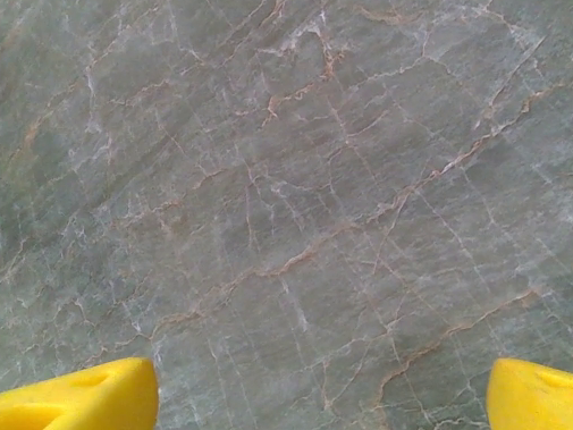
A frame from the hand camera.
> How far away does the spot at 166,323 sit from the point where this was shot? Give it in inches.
Its depth is about 8.0 in.
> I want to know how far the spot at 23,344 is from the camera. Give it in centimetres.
The spot at 23,344 sits about 26.0 cm away.
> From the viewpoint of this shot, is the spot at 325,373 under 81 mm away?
no
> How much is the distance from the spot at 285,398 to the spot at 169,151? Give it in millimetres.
Looks like 130 mm.
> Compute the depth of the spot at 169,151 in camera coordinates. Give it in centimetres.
Roughly 22.5 cm.
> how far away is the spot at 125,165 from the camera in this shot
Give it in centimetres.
24.2 cm from the camera.
